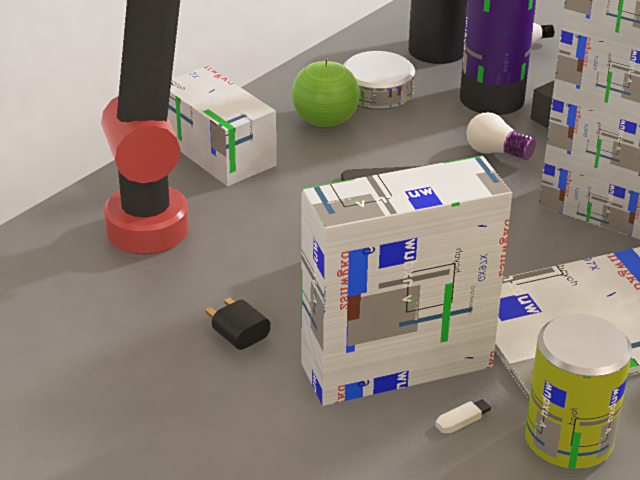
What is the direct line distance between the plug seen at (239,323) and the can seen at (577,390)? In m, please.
Just about 0.32 metres.
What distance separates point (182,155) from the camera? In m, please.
Maybe 1.49 metres.
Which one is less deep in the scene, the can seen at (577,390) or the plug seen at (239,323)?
It looks like the can is nearer.
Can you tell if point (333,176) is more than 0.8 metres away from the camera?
yes
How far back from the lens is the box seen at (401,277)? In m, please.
Estimated at 1.11 metres.
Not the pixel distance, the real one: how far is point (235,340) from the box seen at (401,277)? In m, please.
0.18 metres
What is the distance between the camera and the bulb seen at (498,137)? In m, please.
1.47 metres from the camera.
